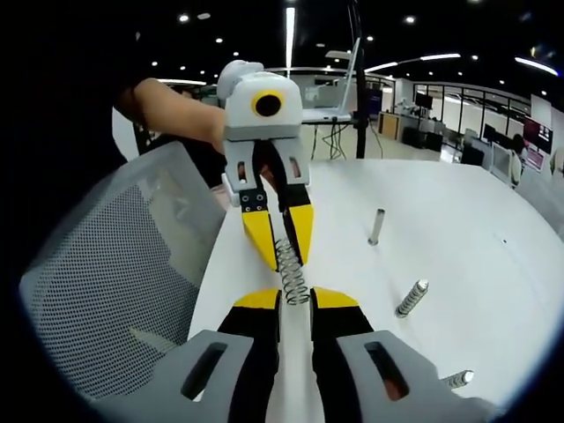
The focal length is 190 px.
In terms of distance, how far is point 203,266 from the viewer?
25.1 cm

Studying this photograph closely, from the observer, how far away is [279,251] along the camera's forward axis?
0.477ft

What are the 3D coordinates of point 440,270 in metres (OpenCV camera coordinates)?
(0.217, 0.091, 0.192)

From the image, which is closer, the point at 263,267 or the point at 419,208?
the point at 263,267

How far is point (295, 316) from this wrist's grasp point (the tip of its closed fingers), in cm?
7.2

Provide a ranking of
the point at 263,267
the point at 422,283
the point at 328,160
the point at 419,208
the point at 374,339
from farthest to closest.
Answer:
the point at 328,160, the point at 419,208, the point at 263,267, the point at 422,283, the point at 374,339

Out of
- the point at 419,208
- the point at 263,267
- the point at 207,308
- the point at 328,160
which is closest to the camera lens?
the point at 207,308

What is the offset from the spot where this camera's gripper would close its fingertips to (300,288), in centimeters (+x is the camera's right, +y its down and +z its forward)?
(0.4, -0.3, 0.0)

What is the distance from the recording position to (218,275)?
0.222m

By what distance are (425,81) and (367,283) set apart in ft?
22.262

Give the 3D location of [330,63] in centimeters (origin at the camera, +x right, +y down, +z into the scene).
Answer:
(125.1, -435.0, 431.1)

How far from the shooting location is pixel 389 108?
183.83 inches

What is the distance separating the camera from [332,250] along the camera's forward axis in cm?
25.5

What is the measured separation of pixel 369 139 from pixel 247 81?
4.792m

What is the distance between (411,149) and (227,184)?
489.4 cm

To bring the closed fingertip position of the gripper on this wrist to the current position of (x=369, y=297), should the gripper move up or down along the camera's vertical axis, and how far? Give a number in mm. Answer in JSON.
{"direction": "down", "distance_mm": 42}

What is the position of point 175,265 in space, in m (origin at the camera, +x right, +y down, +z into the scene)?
(-0.153, 0.078, 0.209)

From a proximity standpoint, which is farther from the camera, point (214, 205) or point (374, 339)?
point (214, 205)

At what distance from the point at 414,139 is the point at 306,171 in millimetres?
5261

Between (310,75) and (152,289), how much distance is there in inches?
238.48

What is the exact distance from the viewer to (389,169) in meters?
0.521

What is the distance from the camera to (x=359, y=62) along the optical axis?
0.474 metres

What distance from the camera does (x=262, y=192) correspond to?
163 millimetres

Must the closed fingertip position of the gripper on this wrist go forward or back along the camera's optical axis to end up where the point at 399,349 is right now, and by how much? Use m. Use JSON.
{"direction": "back", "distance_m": 0.084}

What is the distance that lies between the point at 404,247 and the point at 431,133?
17.555 ft

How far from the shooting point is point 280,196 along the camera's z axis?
7.09 inches

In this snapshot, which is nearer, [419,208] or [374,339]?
[374,339]
